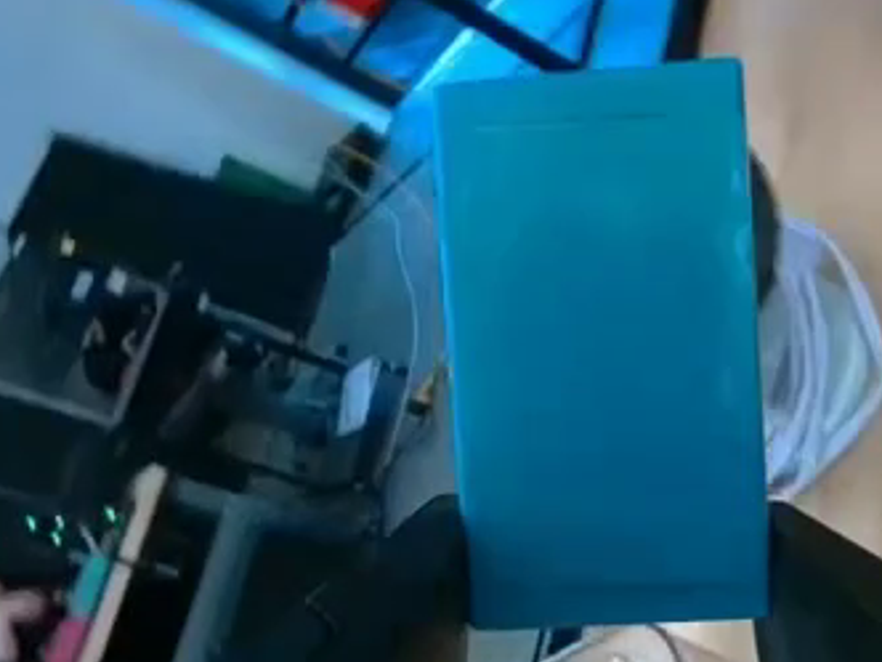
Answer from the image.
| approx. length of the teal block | 2.4 in |
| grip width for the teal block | 1.4 in |
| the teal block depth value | 3.7 in |
